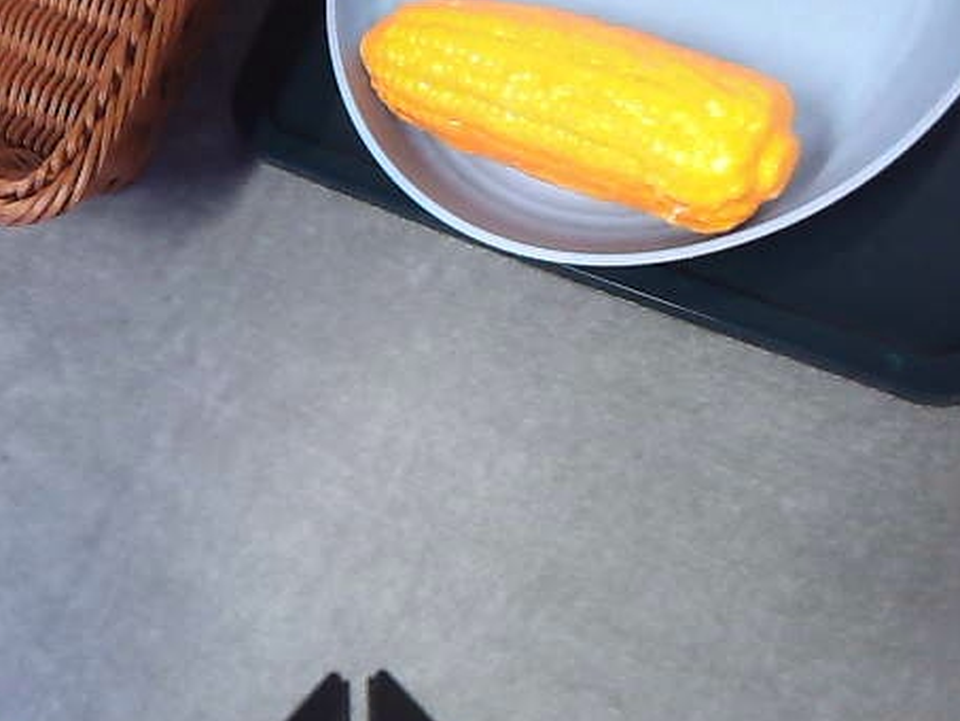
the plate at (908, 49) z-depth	26.9 centimeters.
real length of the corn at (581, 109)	13.4 centimeters.
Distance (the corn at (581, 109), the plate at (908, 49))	9.5 centimeters.
